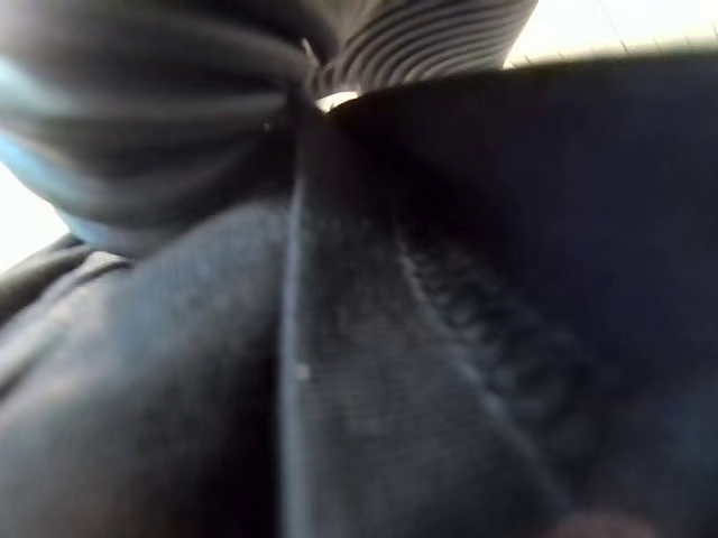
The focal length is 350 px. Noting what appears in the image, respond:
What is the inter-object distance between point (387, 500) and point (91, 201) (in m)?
0.075

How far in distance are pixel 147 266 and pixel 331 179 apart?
0.127 ft

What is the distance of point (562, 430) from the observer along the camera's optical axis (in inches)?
1.65

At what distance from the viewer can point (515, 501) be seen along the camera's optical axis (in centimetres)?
3.9

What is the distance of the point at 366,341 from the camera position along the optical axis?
4.9 cm

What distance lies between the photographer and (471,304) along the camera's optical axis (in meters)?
0.054

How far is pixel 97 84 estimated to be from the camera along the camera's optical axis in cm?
4.9

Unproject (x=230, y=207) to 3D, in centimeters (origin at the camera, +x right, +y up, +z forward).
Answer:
(-2.0, 1.4, 6.4)

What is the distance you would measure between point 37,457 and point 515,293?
6.3cm

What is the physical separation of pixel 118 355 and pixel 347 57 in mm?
91

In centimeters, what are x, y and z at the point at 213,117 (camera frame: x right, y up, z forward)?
(-2.2, 2.9, 6.2)

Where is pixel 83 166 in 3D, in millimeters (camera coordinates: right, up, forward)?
(-47, 21, 64)

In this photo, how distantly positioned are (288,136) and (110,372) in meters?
0.049

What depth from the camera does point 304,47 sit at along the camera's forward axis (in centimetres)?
6.1

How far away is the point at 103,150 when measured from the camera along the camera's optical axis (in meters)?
0.060

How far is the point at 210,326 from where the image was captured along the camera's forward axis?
0.042 metres

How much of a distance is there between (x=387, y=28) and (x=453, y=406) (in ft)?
0.333

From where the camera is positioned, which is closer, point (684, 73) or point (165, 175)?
point (684, 73)

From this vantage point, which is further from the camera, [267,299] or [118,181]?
[118,181]

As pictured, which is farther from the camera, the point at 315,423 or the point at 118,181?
the point at 118,181

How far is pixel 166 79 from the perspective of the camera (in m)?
0.049
